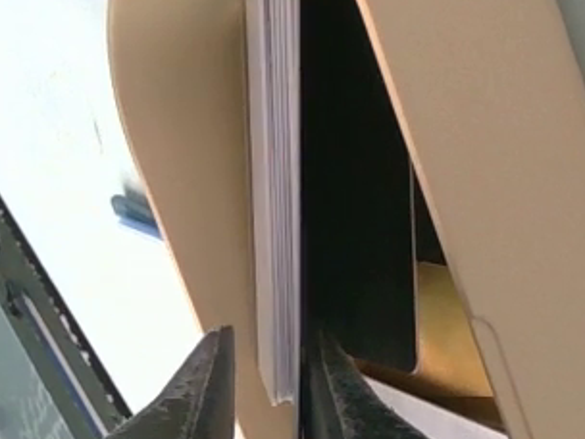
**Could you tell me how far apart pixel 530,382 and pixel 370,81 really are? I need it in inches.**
About 2.4 in.

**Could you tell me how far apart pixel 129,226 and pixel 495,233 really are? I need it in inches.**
About 8.8 in.

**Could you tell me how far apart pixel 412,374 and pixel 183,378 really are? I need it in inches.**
About 2.6 in.

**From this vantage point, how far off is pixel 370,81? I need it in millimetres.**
About 150 mm.

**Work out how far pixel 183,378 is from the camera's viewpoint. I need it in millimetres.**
About 117 mm.

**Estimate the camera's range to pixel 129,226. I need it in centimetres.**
About 32.3 cm.

